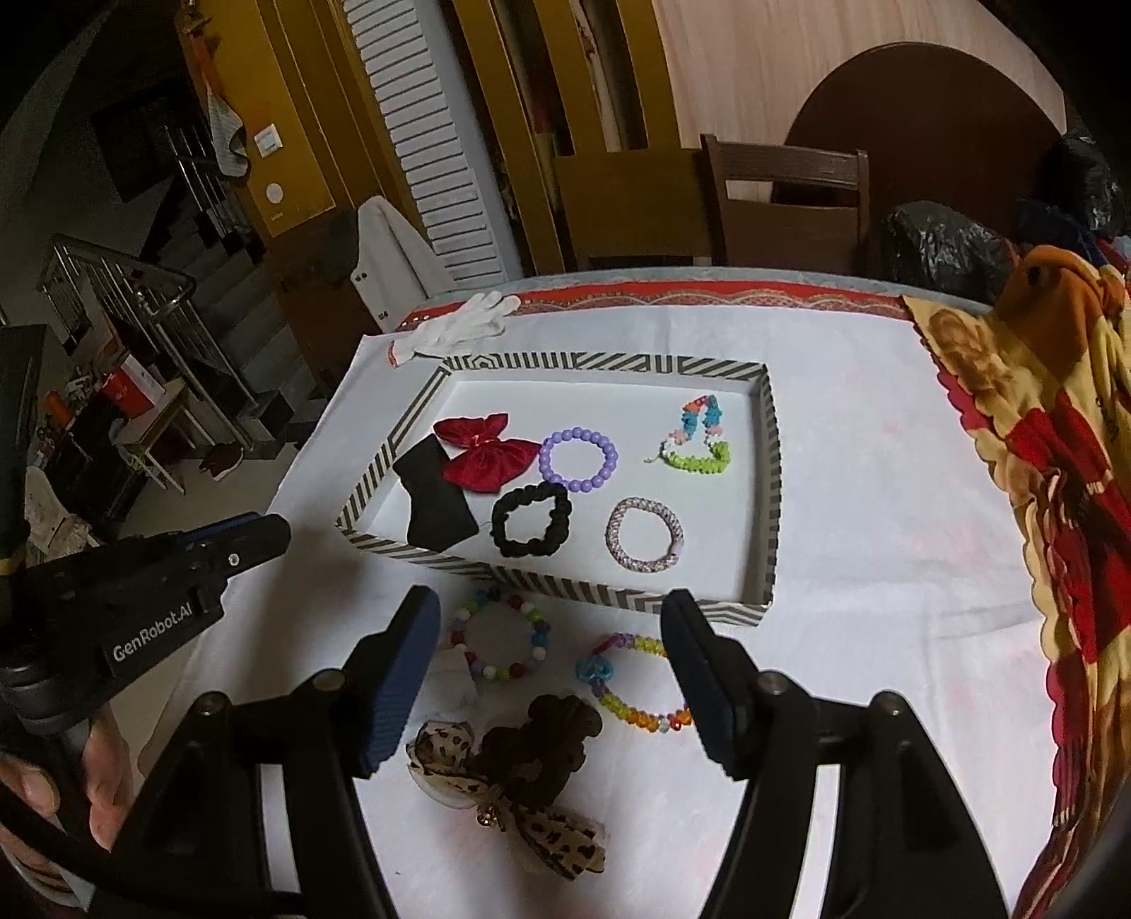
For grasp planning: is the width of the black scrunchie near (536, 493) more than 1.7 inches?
Yes.
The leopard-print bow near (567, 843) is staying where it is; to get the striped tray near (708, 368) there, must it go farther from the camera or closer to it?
Closer.
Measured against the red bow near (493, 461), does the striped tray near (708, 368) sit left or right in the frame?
Right.
